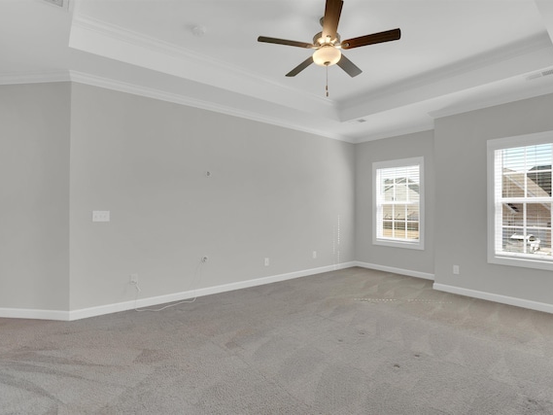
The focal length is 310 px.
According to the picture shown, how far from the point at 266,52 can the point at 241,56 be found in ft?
1.05

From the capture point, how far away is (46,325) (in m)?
3.38

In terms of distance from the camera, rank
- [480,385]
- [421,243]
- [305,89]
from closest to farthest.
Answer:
[480,385] → [305,89] → [421,243]

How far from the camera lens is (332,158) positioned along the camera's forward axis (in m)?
6.30

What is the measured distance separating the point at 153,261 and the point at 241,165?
6.30 ft

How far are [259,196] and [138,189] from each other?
1860 mm

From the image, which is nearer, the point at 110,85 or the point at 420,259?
the point at 110,85

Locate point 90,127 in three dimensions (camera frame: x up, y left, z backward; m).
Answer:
(0.94, 2.18, -3.70)

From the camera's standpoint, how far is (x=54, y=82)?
11.8 ft

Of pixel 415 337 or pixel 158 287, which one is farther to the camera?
pixel 158 287

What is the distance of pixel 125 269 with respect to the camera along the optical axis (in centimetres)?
390

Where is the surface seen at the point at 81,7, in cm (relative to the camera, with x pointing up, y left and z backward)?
(178, 173, -280)

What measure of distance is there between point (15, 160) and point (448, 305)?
220 inches

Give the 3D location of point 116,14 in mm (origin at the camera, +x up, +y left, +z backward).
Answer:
(1792, 1481, -2911)

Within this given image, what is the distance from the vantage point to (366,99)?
4915 millimetres

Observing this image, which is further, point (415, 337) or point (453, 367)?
point (415, 337)

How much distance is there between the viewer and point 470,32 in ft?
10.2

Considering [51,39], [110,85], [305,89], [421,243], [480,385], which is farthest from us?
[421,243]

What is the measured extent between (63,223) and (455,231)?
5.22m

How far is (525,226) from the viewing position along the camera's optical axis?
4028 mm

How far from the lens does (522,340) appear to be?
2.97 m

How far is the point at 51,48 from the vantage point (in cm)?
305

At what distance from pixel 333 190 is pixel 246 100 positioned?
2753mm
